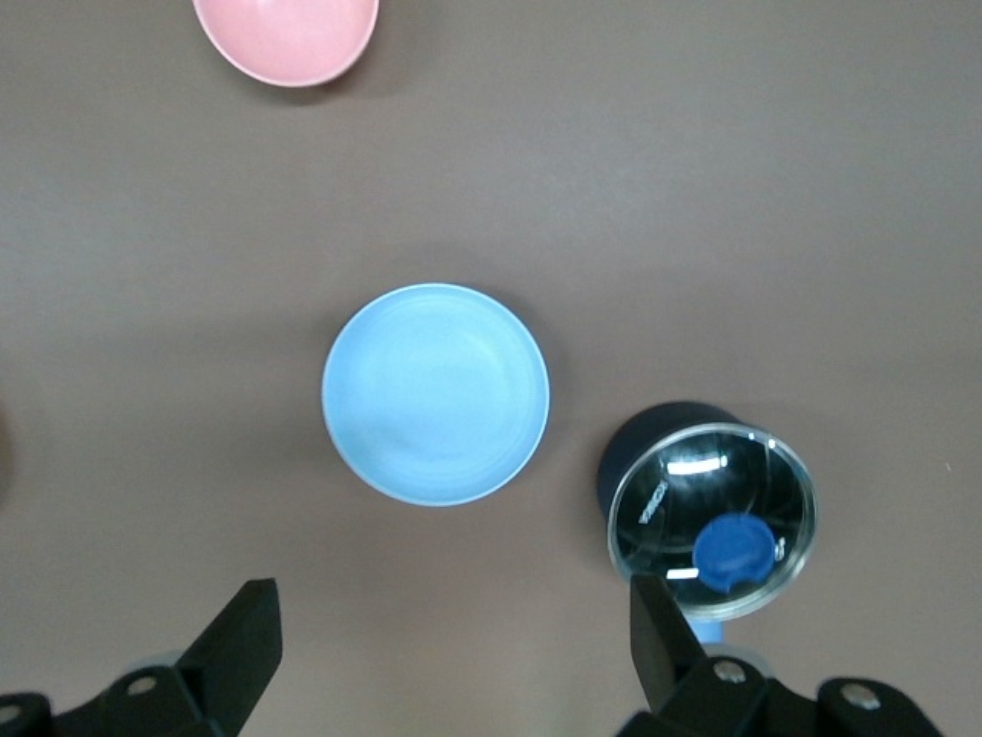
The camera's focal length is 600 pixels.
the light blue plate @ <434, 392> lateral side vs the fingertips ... Left.
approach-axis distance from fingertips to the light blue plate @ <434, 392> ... 38.6 centimetres.
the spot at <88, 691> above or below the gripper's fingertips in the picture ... Below.
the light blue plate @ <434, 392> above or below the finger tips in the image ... Above.
